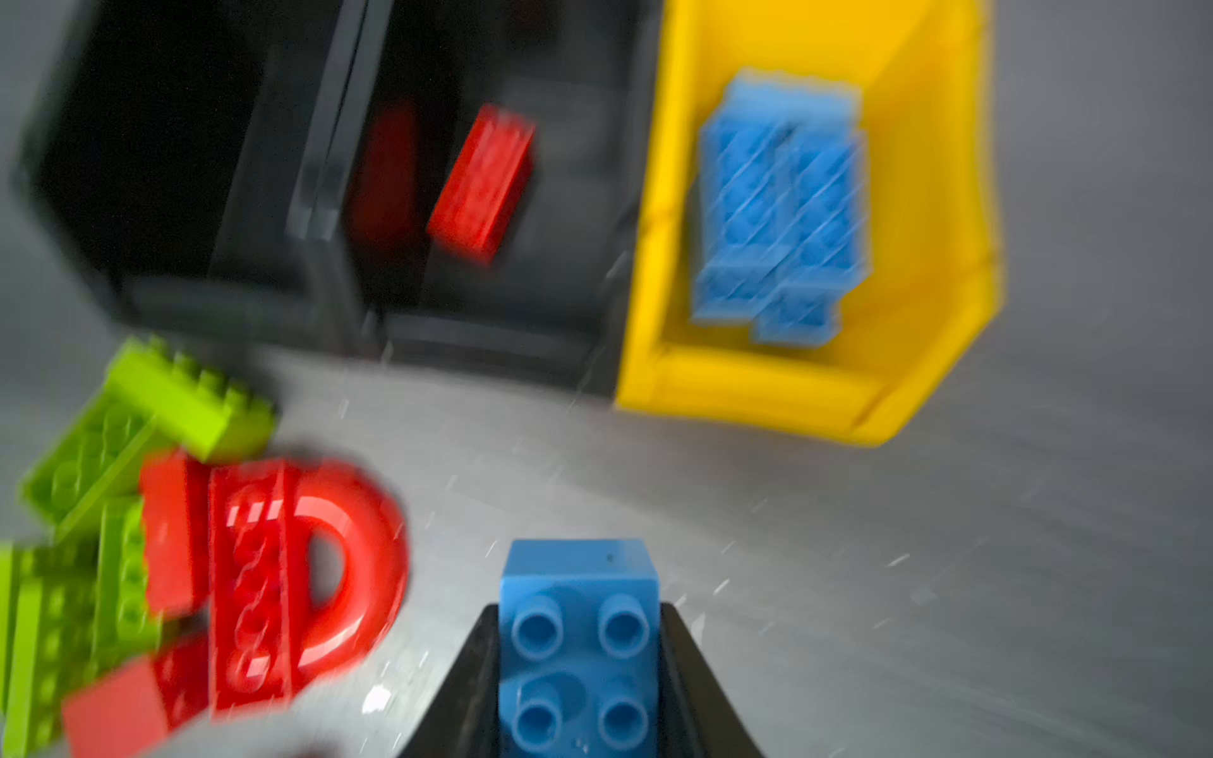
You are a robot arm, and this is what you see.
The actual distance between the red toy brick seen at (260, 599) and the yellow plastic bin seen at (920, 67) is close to 356 millimeters.
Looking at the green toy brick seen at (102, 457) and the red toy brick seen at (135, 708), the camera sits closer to the red toy brick.
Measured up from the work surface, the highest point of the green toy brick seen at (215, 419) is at 31 millimeters.
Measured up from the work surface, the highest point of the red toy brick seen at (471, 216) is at 24 millimeters.
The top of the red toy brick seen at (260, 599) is 23 millimeters above the work surface.
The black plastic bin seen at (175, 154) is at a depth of 210 millimeters.
